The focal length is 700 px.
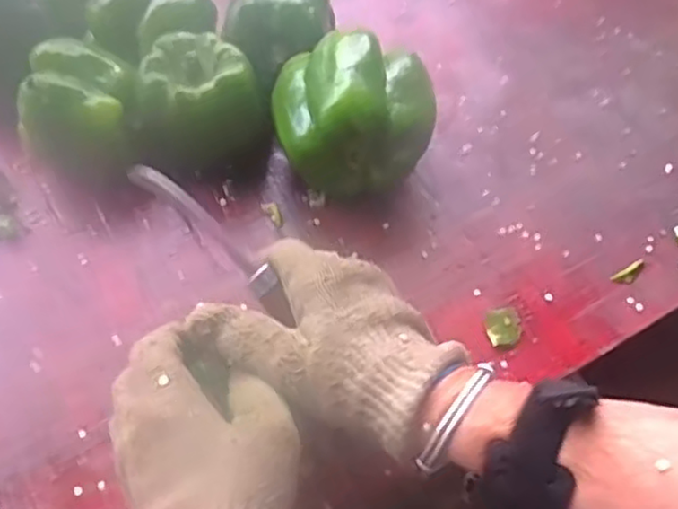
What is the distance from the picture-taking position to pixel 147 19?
495mm

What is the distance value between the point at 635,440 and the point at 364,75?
0.816ft

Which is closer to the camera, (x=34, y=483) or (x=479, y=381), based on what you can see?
(x=479, y=381)

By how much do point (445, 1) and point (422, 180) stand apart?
179mm

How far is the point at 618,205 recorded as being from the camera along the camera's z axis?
0.476 metres

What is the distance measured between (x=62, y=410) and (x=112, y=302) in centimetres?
7.2

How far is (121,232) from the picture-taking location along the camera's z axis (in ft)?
1.545

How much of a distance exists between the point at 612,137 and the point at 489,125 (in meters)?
0.089

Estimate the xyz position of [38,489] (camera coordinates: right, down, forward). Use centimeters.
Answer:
(-16.6, 13.0, 39.0)

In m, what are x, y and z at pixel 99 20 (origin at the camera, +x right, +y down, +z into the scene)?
(-0.165, -0.162, 0.490)

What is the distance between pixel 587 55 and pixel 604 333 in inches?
9.42

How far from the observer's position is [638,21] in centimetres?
55.5

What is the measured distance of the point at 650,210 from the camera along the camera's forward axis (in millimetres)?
470

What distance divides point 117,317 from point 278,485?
0.194 meters

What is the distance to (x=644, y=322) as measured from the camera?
42.2 centimetres

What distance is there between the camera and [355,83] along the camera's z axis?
1.355 feet

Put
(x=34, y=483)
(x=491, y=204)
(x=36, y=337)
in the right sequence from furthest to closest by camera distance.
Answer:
(x=491, y=204) > (x=36, y=337) > (x=34, y=483)

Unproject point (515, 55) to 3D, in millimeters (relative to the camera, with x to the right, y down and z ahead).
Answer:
(137, -155, 546)

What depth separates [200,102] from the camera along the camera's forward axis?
0.436m

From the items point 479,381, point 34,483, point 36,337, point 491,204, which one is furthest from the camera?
point 491,204

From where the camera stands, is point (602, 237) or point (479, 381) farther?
point (602, 237)

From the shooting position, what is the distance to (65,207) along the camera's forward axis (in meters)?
0.470
